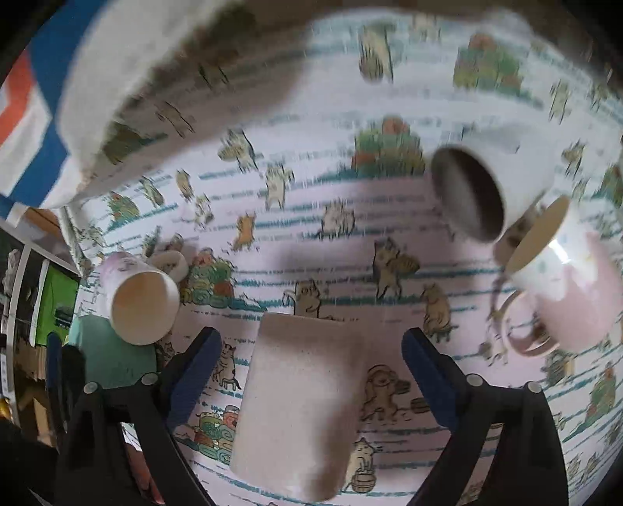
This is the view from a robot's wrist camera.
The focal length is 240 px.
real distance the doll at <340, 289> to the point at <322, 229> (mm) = not in view
speckled pinkish cup position in the image = <300, 405>
white cup pixel = <487, 187>
